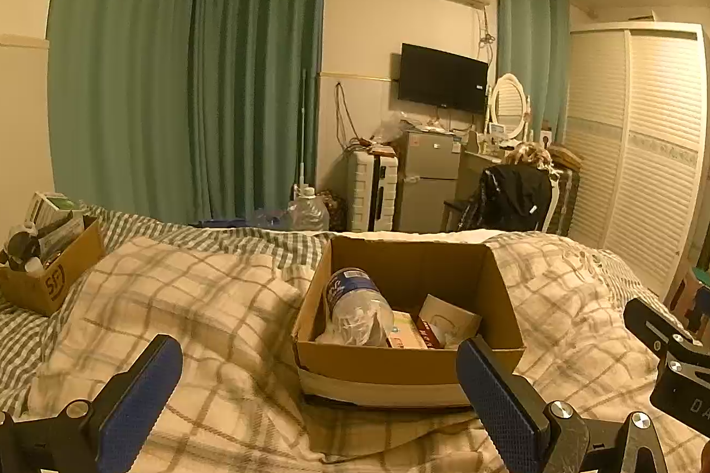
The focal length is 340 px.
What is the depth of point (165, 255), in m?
0.450
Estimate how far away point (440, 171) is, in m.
2.091
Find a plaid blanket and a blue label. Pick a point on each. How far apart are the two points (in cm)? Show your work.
Plaid blanket: pixel (201, 306), depth ≈ 35.5 cm
Blue label: pixel (351, 284), depth ≈ 36.9 cm
Offset in the image plane ≈ 16.9 cm
Depth offset = 36.9 - 35.5 = 1.4 cm
Total distance = √(offset in the image plane² + depth offset²) = √(16.9² + 1.4²) = 17.0 cm
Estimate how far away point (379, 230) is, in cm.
216.0
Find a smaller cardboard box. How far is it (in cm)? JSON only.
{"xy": [51, 274], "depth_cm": 42.6}
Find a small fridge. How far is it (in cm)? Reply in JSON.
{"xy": [429, 178], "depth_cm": 209.4}
